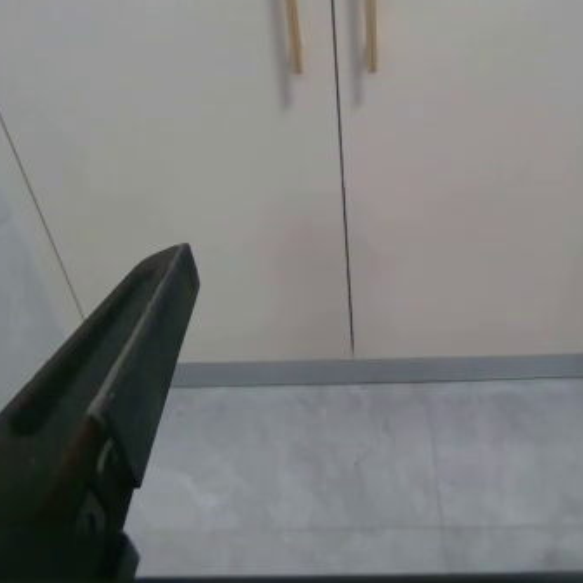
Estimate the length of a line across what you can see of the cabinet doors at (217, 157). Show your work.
Real size ≈ 39.9 cm
Edges: (23, 169), (338, 150)
Size in the image = √((338 − 23)² + (169 − 150)²) = 316 px
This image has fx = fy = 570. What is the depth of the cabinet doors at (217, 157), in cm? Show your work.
Depth = focal length × real size / size in the image = 570 × 39.9 / 316 = 72.0 cm
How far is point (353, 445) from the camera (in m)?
0.930
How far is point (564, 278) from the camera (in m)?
0.824
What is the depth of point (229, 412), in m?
0.987
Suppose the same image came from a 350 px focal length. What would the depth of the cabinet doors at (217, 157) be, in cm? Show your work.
Depth = focal length × real size / size in the image = 350 × 39.9 / 316 = 44.2 cm
